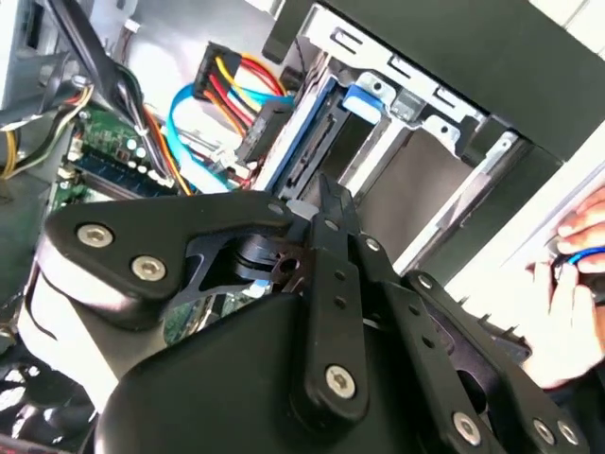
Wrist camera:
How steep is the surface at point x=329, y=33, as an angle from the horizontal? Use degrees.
9

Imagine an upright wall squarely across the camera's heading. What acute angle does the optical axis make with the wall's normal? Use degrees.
61

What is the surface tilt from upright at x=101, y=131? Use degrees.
87

